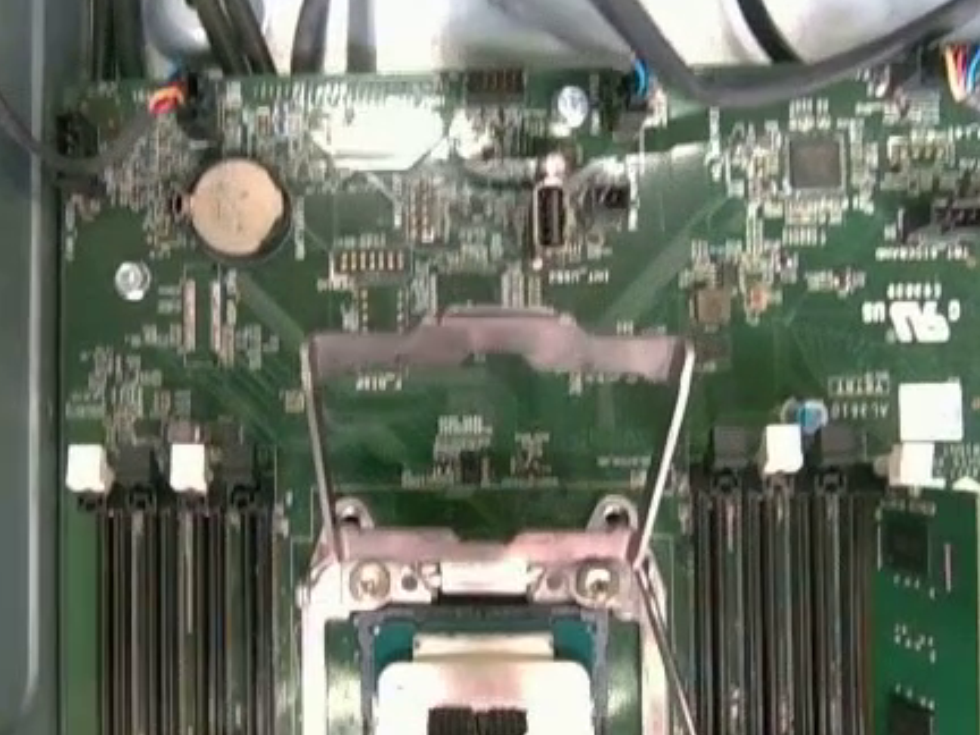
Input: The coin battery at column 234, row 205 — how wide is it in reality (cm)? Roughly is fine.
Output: Somewhere near 2 cm.
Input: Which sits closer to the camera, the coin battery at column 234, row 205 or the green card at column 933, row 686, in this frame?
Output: The green card is closest.
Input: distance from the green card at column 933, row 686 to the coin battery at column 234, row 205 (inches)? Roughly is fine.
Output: The distance is about 6 in.
